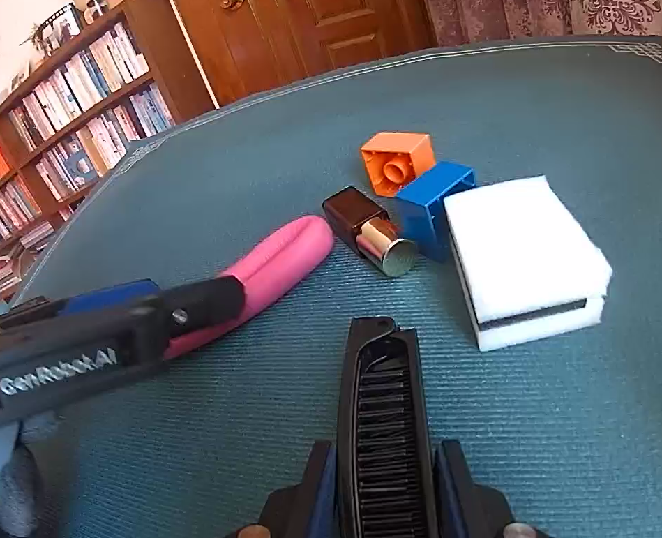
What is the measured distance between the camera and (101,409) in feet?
0.627

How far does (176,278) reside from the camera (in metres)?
0.251

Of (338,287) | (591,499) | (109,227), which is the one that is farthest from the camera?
(109,227)

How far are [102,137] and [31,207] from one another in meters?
0.522

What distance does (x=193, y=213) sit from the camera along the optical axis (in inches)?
12.38

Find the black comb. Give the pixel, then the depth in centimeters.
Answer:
(388, 462), 10.6 centimeters

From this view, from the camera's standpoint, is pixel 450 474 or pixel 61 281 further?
pixel 61 281

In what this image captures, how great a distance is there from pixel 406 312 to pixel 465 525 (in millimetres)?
101

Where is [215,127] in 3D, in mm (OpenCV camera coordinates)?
(-144, -178, 499)

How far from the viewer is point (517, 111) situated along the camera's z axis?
0.888 feet

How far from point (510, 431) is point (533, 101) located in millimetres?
258

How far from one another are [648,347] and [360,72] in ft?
1.481

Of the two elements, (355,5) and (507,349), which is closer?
(507,349)

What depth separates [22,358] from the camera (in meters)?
0.088

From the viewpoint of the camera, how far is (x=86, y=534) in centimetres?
13.8

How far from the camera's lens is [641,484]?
0.085 meters

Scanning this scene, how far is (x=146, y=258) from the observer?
290mm

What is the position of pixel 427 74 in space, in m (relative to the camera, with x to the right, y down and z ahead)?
(0.090, -0.200, 0.394)
